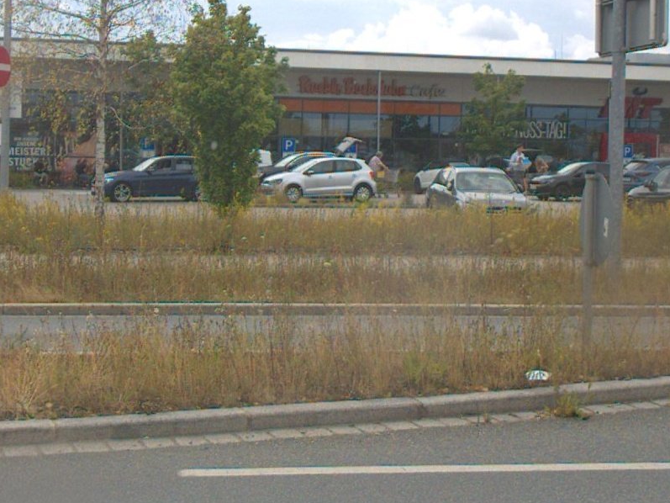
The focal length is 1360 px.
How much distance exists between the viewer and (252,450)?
691 cm

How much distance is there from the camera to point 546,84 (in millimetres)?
74366

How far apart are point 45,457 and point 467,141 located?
6030 cm

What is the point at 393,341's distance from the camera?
8.48 meters

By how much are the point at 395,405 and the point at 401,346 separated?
1.02m

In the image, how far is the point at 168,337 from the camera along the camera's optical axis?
7.99 metres

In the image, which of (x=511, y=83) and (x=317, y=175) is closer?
(x=317, y=175)

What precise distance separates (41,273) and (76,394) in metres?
6.91

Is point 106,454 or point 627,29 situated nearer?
point 106,454

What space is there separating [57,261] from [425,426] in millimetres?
8263

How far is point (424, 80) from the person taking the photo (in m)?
72.1

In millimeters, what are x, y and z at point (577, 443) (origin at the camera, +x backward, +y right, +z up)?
(-7281, 1267, -958)

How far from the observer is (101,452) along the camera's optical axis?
267 inches

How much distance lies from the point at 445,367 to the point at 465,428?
0.62 metres

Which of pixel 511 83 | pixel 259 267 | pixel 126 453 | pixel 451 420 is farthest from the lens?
pixel 511 83

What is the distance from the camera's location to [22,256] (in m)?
15.2

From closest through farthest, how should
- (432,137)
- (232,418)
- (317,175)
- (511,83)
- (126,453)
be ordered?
(126,453) → (232,418) → (317,175) → (511,83) → (432,137)

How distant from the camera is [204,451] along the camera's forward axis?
681cm

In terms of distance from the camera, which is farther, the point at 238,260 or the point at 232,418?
the point at 238,260

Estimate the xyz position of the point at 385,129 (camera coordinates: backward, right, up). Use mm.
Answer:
(-78440, 2914, 6714)

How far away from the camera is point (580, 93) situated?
247 feet

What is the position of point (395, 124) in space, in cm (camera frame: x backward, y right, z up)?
(-7167, 317, 639)

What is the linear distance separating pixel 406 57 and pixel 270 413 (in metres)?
60.5
